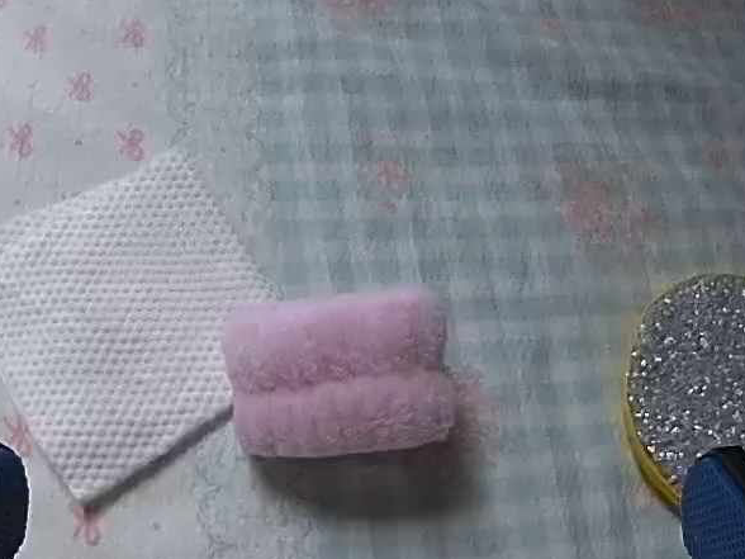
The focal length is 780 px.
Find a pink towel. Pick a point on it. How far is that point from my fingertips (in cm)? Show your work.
Where the fingertips would meet: at (358, 434), depth ≈ 13.1 cm
Pink towel: at (326, 374), depth ≈ 24.0 cm
Forward = object depth - fingertip depth = 24.0 - 13.1 = 10.9 cm
Right of the fingertips ≈ -1.0 cm
Down from the fingertips ≈ 1.0 cm
Distance = sqrt(forward^2 + right^2 + down^2) = sqrt(10.9^2 + (-1.0)^2 + 1.0^2) = 11.0 cm
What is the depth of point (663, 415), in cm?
27.9
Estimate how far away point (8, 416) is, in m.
0.263
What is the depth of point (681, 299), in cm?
30.4
